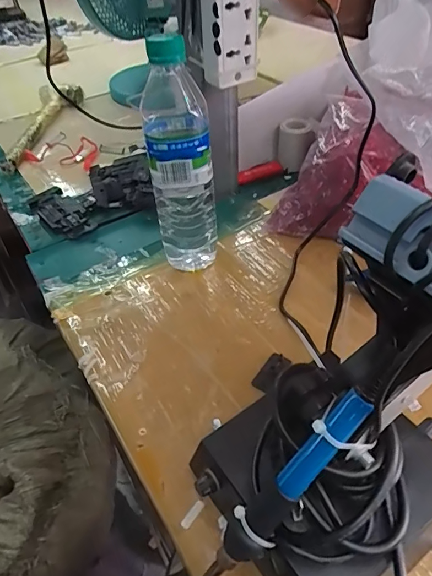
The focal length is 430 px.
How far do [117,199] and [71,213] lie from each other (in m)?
0.061

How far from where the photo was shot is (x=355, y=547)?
0.738 feet

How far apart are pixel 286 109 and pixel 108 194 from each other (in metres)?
0.265

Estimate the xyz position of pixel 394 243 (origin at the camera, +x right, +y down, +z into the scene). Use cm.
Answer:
(6.8, -1.7, 16.5)

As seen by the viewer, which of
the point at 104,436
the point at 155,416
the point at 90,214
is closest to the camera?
the point at 155,416

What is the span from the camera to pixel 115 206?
0.563 metres

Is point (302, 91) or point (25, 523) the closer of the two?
point (25, 523)

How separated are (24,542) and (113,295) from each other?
0.933 ft

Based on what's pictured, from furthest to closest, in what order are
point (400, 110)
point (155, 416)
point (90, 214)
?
1. point (90, 214)
2. point (400, 110)
3. point (155, 416)

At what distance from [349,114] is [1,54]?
2.848ft

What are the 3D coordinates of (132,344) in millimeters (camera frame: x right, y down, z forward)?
(-80, 54, 412)

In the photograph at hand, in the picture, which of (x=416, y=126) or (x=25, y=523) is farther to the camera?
(x=25, y=523)

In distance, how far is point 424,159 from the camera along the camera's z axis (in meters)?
0.374

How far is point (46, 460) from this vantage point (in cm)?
55.2

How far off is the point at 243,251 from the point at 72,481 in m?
0.381

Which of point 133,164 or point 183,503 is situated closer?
point 183,503

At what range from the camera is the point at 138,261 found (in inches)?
19.72

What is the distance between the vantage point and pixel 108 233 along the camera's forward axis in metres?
0.531

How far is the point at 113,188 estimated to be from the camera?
22.51 inches

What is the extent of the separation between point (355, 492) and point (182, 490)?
135 mm

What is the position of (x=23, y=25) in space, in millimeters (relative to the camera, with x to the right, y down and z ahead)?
(-481, -656, 1075)

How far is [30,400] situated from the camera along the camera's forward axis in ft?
1.940

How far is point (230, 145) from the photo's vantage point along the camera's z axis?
54.4cm
